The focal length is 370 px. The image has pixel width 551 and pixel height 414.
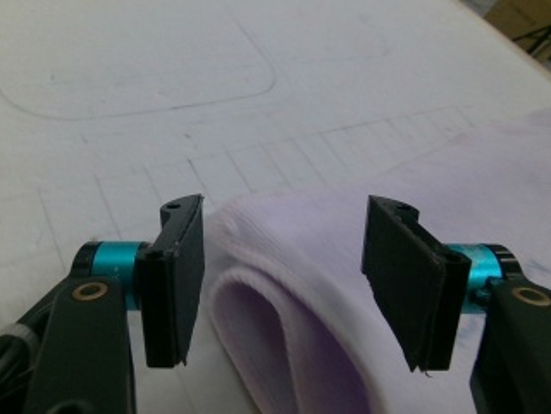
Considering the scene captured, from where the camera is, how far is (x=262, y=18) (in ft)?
0.854

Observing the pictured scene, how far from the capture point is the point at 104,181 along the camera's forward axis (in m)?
0.137

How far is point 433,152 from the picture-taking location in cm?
23.2

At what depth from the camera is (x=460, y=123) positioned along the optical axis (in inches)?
10.78

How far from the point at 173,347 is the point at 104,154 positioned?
3.95 inches

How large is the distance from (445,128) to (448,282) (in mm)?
216

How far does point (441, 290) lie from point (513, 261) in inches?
0.78

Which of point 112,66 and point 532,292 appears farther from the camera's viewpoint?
point 112,66

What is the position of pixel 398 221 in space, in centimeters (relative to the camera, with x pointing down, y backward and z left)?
(0.3, -9.0, -2.9)

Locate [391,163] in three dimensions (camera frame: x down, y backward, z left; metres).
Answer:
(-0.025, -0.213, -0.064)

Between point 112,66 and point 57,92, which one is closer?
point 57,92

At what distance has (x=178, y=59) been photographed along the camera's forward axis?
0.649 ft

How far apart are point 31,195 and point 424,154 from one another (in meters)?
0.204

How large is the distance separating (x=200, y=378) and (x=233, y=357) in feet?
0.038

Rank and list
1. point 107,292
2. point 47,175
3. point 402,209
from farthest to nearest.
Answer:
point 47,175 > point 402,209 > point 107,292

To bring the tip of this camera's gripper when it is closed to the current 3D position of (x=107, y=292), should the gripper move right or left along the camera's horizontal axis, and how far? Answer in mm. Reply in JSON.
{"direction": "left", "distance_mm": 32}

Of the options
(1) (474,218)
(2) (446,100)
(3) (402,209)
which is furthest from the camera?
(2) (446,100)

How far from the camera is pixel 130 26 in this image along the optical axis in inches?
7.84

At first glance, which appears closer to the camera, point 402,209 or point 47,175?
point 402,209

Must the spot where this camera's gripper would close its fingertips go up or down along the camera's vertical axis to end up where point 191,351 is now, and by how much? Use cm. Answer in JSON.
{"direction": "down", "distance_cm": 3.9}

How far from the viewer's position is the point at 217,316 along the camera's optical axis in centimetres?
10.1

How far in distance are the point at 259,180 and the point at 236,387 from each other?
0.283 feet

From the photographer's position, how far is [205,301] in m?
0.108

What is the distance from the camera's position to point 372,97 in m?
0.249

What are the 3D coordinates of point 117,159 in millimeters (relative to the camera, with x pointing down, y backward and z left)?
(-19, -145, 63)

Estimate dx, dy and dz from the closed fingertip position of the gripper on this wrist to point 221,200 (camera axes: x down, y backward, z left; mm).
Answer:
(-9, -39, 24)

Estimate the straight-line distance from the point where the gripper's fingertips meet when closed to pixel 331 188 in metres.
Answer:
0.068
